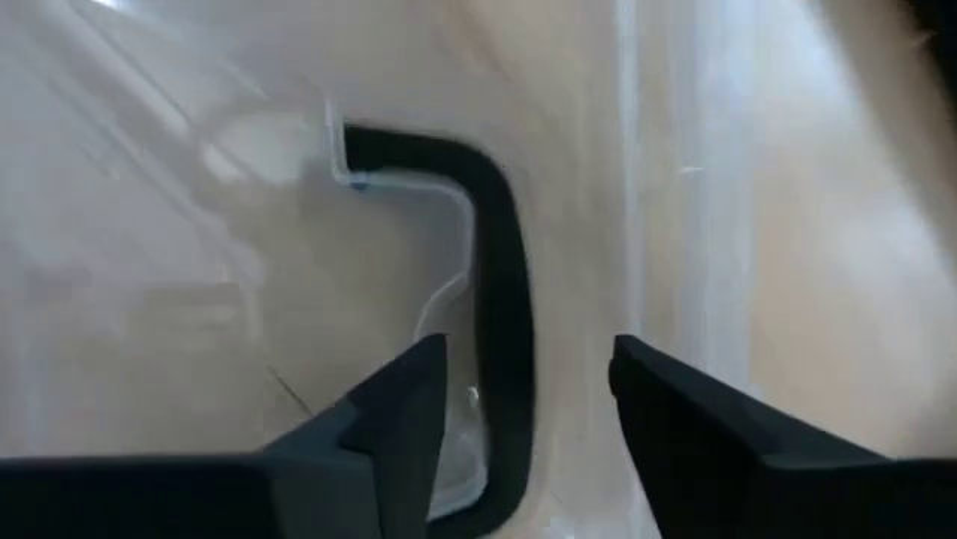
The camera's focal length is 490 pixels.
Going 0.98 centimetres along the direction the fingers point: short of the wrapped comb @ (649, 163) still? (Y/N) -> can't see any wrapped comb
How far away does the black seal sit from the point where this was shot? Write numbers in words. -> thirteen centimetres
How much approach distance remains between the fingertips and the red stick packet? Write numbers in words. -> no red stick packet visible
